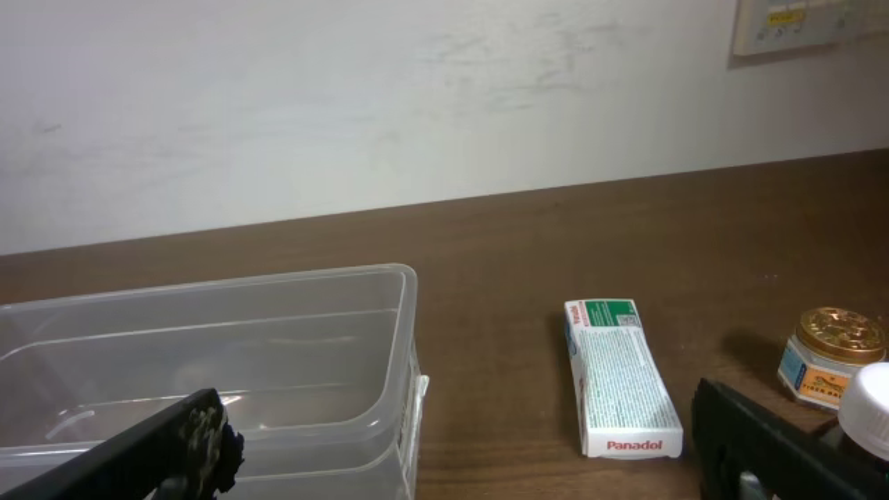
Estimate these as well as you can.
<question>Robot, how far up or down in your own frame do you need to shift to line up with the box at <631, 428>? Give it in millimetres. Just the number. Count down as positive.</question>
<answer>123</answer>
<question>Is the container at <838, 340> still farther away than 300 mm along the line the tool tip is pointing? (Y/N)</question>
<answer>N</answer>
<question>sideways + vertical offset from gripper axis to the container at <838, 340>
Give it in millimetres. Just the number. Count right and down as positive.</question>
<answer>222, 80</answer>
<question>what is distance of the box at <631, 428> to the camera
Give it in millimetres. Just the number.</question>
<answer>248</answer>
